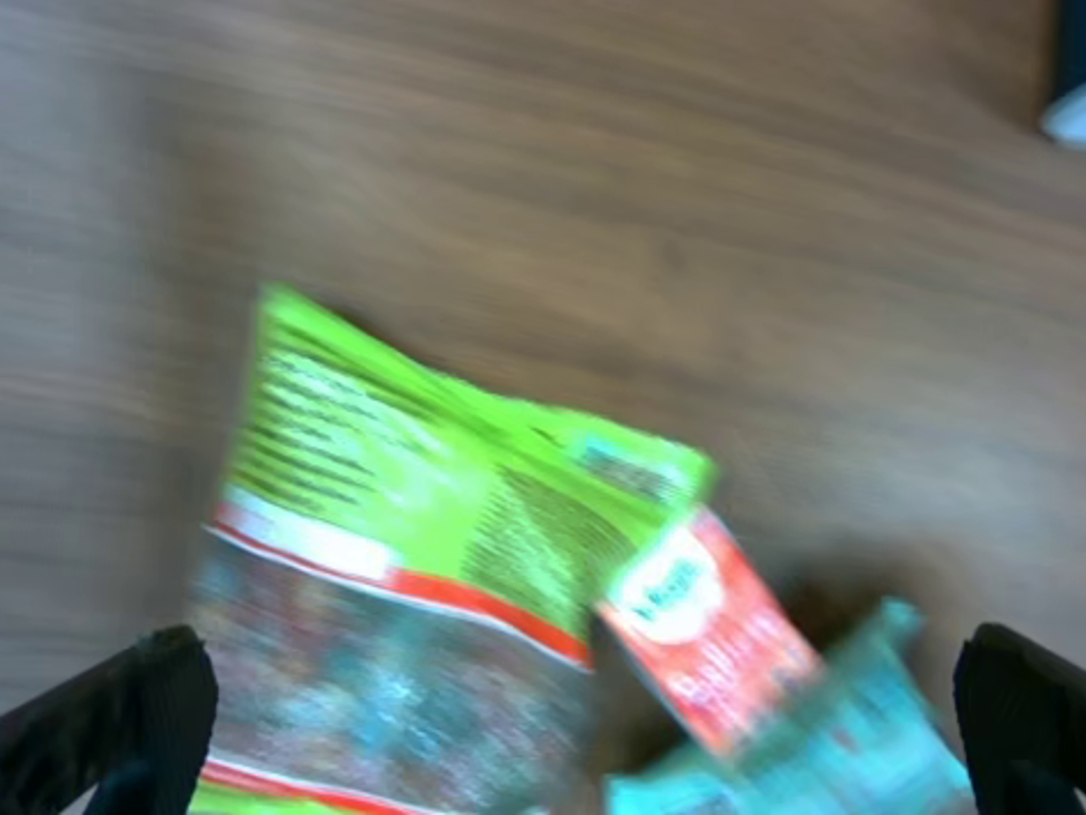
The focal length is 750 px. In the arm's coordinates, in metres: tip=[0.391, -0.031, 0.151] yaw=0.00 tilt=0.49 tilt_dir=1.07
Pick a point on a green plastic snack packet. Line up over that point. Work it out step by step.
Green plastic snack packet: at (436, 514)
Spot straight below the gripper: (476, 507)
Gap right in the picture ≈ -0.012 m
Gap up in the picture ≈ -0.002 m
Picture right, in the arm's axes = (cos(yaw), sin(yaw)) = (cos(0.00), sin(0.00)) = (1.000, 0.000)
Picture up, in the arm's axes = (-sin(yaw), cos(yaw)) = (0.000, 1.000)
Move = gap right × picture right + gap up × picture up = -0.012 × (1.000, 0.000) + (-0.002) × (0.000, 1.000) = (-0.012, -0.002) m
Target = tip + move = (0.391, -0.031) + (-0.012, -0.002) = (0.379, -0.033) m
Distance to move = √((-0.012)² + (-0.002)²) = 0.012 m
Lined up already (within 0.02 m)? 0.012 < 0.02, so yes
